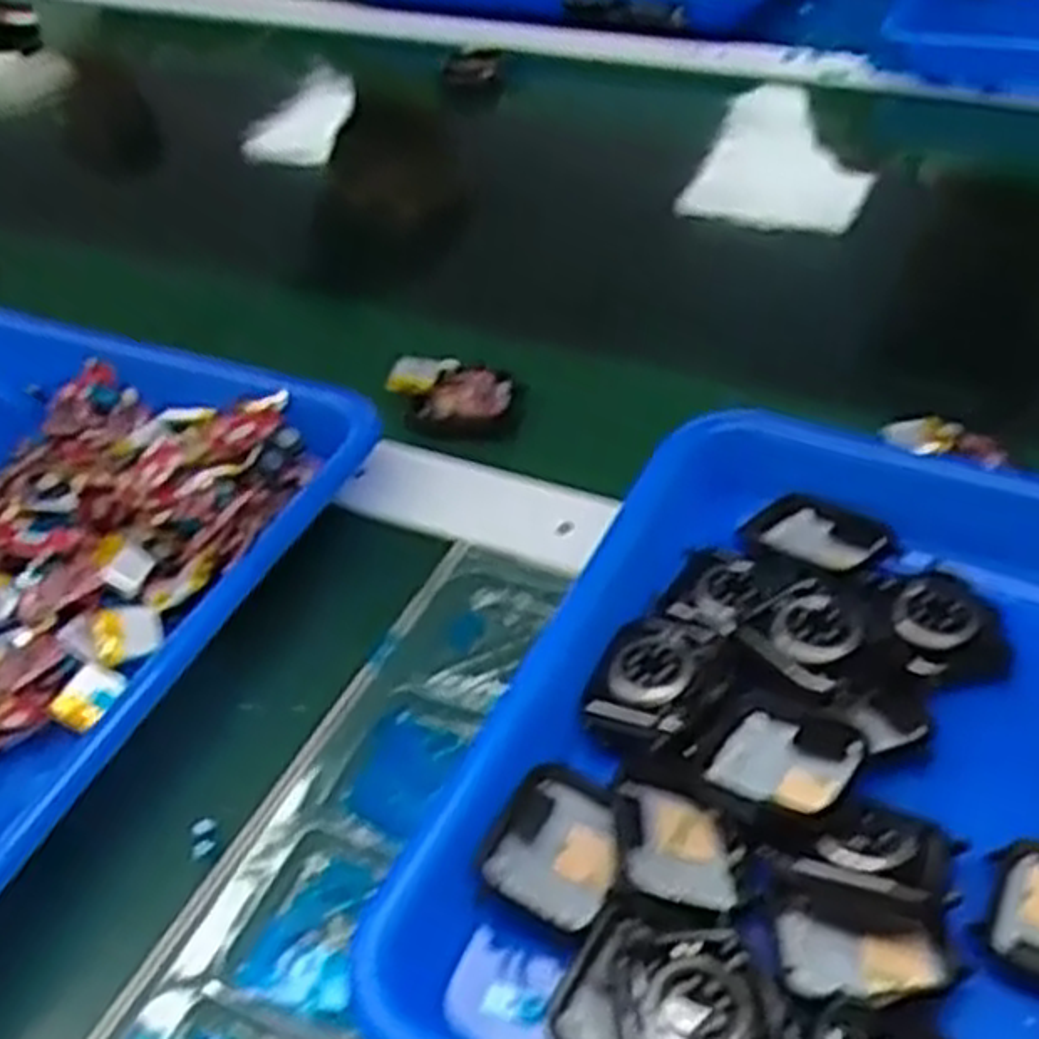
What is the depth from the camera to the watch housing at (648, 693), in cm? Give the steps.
Edges: (588, 685), (728, 685)
True size across the line of sight ≈ 4.0 cm
Apparent size = 728 - 588 = 140 px
Focal length ≈ 1200 px
Distance = focal length · true size / apparent size = 1200 · 4.0 / 140 = 34.3 cm
